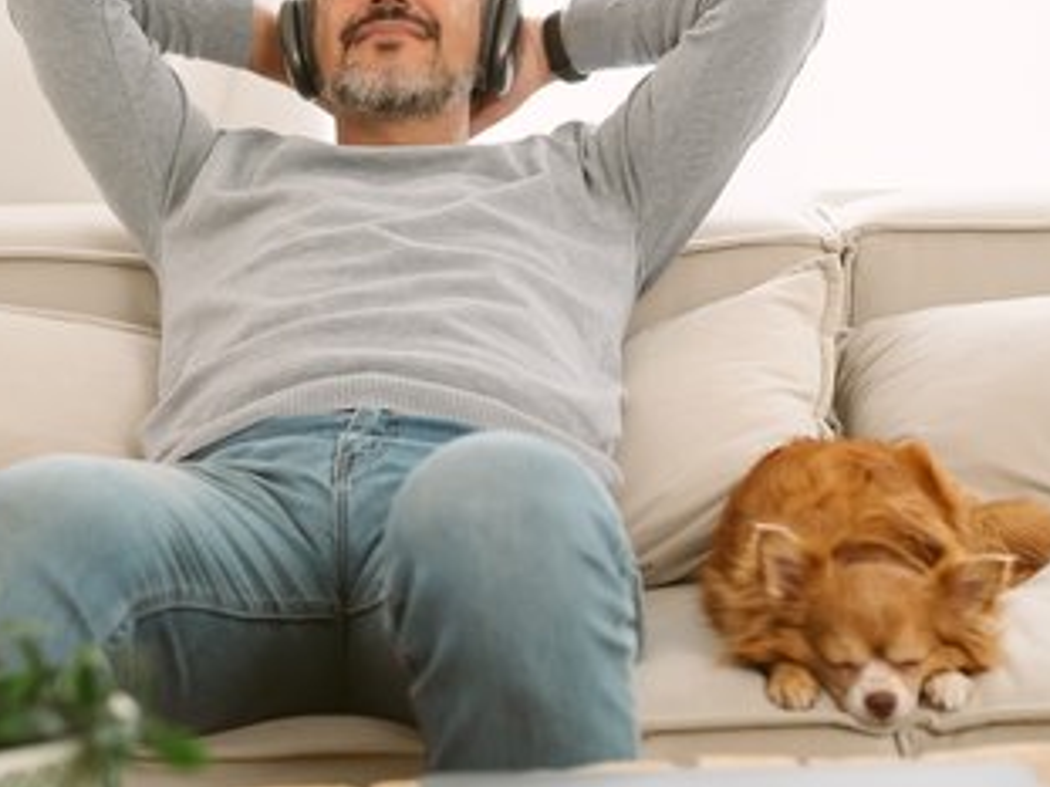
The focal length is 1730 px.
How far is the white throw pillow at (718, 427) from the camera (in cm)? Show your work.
Edges: (831, 261), (649, 582)
Physical size: about 40.8 cm
Size in the image = sqrt((831 - 649)^2 + (582 - 261)^2) = 369 px
Distance from the camera = focal length * physical size / size in the image = 1730 * 40.8 / 369 = 191.3 cm
